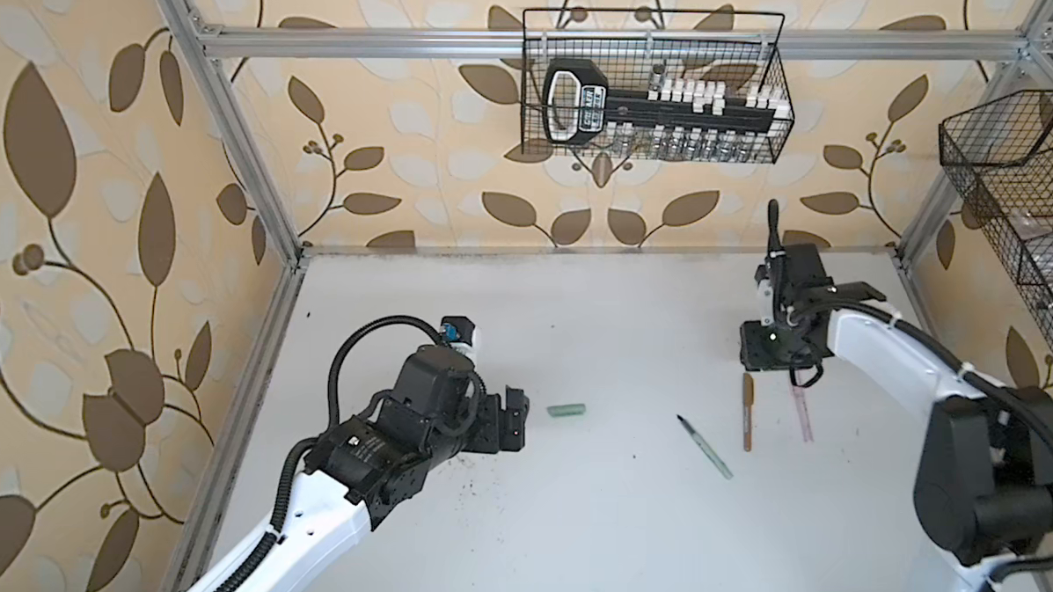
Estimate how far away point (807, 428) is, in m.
0.985
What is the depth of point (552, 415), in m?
1.000
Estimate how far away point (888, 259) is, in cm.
121.3
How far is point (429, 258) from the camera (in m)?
1.222
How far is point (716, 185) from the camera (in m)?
1.147
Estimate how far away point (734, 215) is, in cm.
119.7
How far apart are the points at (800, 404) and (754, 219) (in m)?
0.374
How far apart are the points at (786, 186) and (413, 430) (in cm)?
84.5
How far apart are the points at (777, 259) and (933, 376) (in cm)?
26.4
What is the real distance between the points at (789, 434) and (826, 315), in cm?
35.8
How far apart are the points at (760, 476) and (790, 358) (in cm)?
20.3
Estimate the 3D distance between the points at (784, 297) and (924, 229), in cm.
57.8
